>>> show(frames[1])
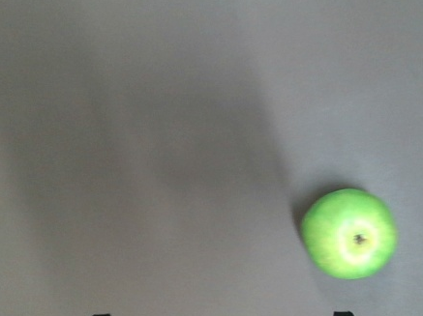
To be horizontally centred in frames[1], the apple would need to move left.
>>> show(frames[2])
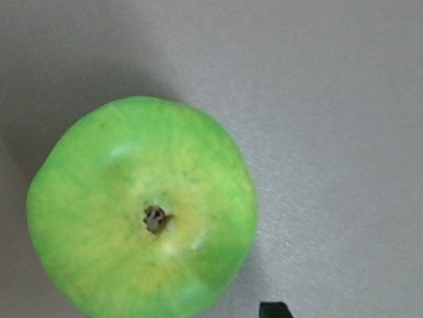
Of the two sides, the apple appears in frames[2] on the left.
